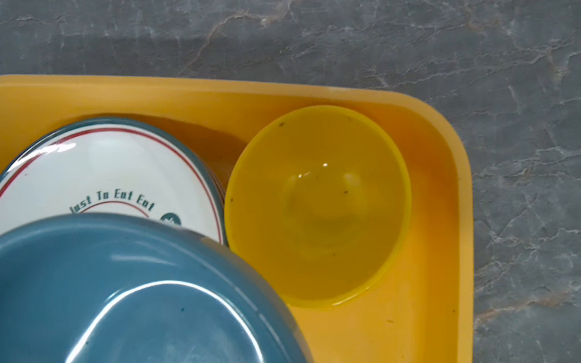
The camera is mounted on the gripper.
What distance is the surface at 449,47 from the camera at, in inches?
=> 11.3 inches
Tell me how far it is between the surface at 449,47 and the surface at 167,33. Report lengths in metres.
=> 0.246 metres
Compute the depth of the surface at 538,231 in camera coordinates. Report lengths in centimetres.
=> 24.3 centimetres
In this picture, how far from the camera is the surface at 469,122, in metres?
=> 0.269 metres
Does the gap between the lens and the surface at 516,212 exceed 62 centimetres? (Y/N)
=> N
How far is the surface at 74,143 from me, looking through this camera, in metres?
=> 0.275 metres
